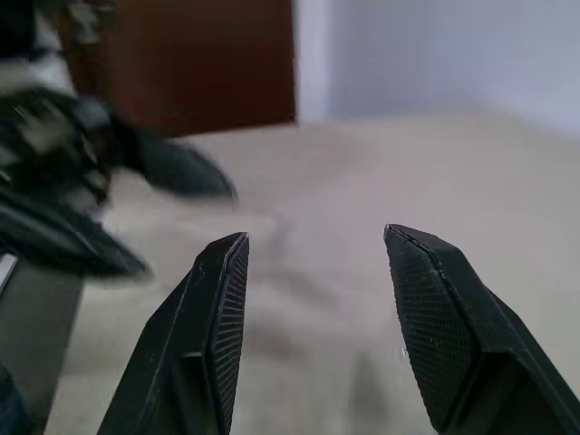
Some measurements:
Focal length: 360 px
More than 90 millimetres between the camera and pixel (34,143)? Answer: Yes.
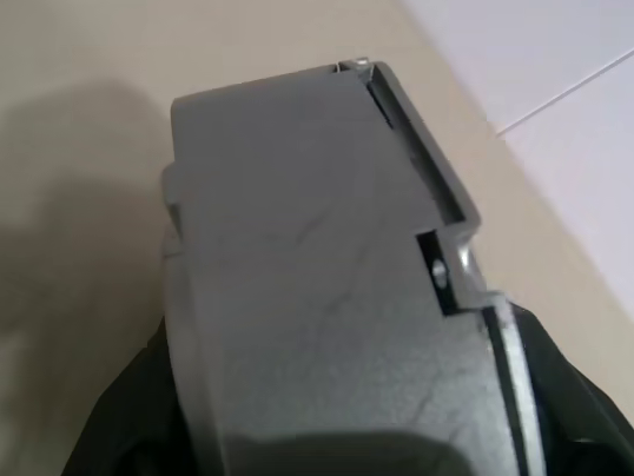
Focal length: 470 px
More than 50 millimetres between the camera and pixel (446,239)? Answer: Yes.
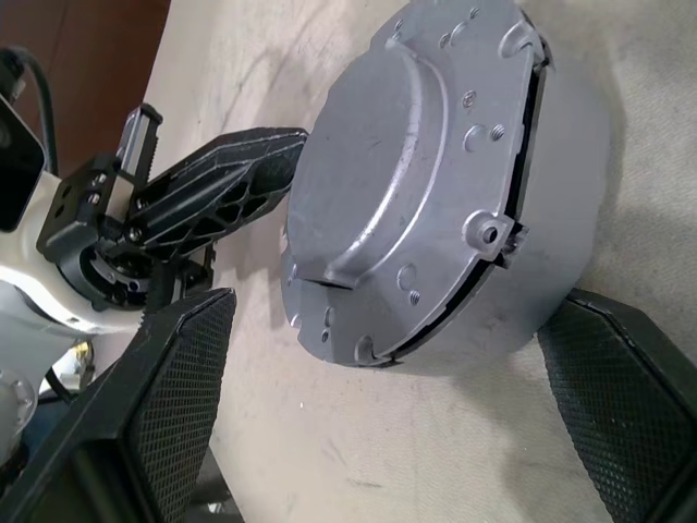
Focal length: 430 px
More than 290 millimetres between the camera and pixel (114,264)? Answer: No.
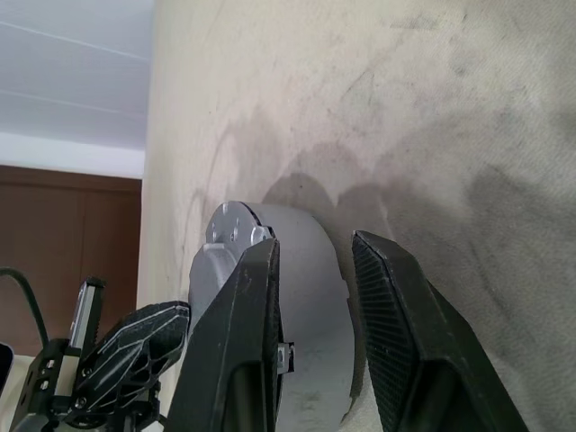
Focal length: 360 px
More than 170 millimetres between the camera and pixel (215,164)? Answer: Yes.
